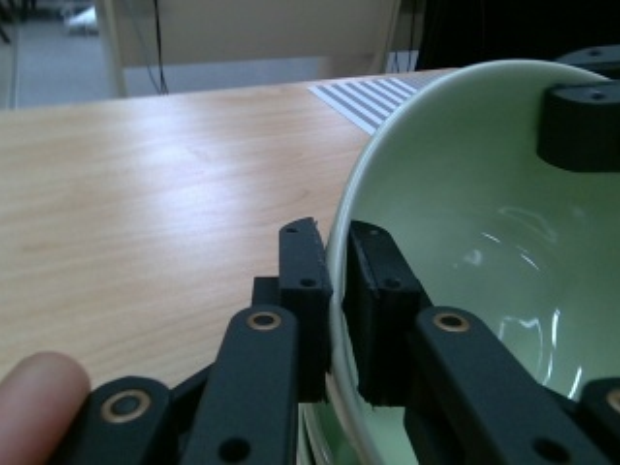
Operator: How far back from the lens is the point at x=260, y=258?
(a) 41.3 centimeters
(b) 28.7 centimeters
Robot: (b) 28.7 centimeters
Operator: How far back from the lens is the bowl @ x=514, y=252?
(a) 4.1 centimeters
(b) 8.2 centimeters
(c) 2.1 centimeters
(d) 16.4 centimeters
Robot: (d) 16.4 centimeters
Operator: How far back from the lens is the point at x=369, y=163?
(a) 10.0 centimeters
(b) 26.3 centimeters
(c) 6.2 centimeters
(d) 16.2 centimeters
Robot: (a) 10.0 centimeters
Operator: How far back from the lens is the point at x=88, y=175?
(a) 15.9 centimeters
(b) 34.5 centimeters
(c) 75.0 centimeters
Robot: (b) 34.5 centimeters
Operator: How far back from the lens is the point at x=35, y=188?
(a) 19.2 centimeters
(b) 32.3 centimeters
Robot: (b) 32.3 centimeters
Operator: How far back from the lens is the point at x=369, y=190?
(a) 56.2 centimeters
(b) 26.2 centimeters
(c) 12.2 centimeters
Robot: (c) 12.2 centimeters
